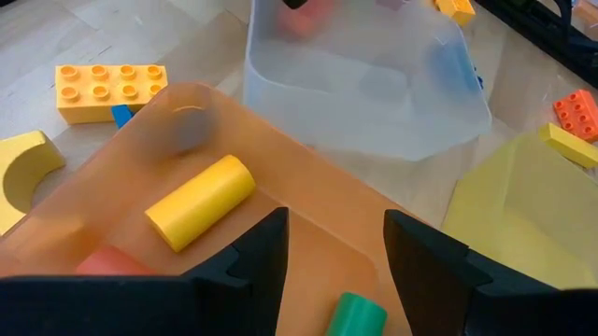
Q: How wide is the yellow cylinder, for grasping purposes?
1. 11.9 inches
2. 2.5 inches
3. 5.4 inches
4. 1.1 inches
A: 4.
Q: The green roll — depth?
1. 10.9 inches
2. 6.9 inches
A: 2.
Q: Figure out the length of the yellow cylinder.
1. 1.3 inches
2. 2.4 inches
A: 2.
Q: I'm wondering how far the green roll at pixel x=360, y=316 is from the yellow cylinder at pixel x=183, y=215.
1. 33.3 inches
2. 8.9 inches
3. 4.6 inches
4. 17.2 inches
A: 3.
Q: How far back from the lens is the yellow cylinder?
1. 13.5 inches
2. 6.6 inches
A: 2.
